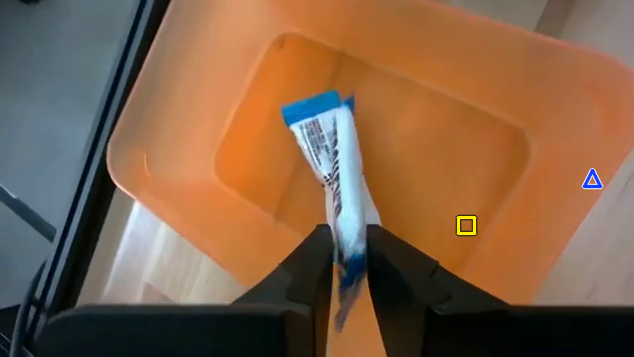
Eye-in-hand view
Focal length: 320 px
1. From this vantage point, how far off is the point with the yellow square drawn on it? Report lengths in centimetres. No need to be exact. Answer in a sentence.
By my estimate, the point with the yellow square drawn on it is 16 cm from the camera.
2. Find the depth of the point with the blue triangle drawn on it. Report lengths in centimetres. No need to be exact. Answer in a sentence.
From where the picture was taken, the point with the blue triangle drawn on it is about 15 cm away.
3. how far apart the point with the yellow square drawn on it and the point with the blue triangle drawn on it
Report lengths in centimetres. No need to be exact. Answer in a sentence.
The direct distance between the point with the yellow square drawn on it and the point with the blue triangle drawn on it works out to 6 cm.
